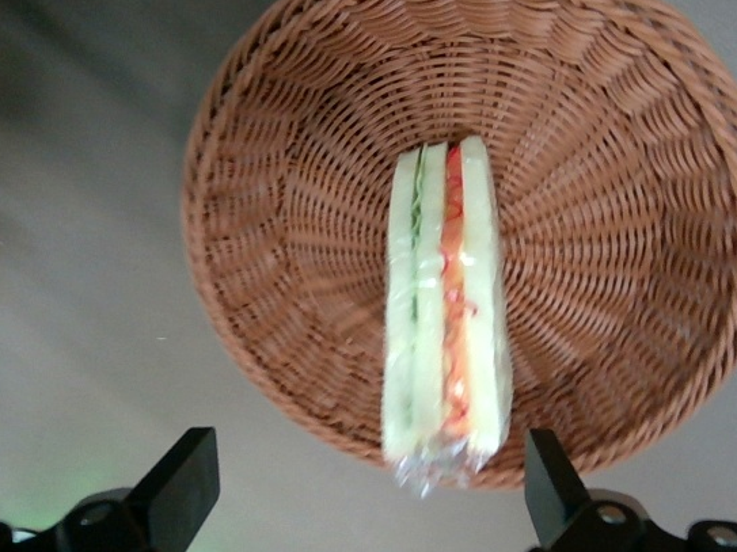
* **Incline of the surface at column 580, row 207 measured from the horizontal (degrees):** 3 deg
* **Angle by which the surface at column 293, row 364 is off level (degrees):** 57 deg
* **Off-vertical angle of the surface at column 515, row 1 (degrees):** 32 deg
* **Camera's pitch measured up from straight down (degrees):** 32 deg
